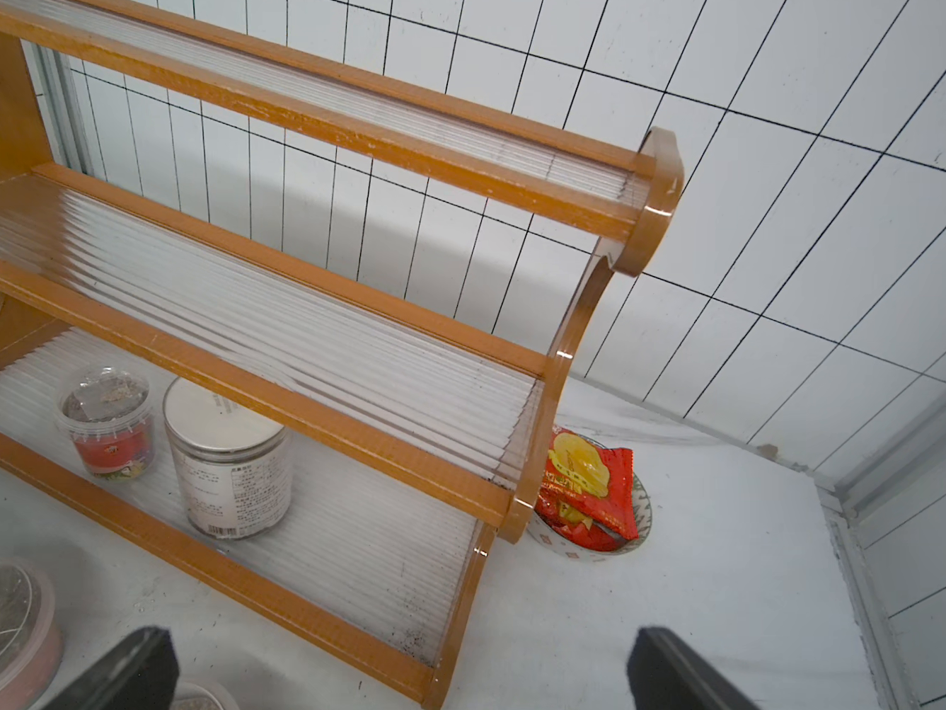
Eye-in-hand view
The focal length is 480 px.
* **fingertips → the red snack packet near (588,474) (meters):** 0.363
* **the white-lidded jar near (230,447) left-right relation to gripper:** left
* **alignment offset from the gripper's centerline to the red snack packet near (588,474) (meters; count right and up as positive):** [0.161, -0.168]
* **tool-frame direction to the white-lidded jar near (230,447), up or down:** down
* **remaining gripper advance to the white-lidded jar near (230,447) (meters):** 0.187
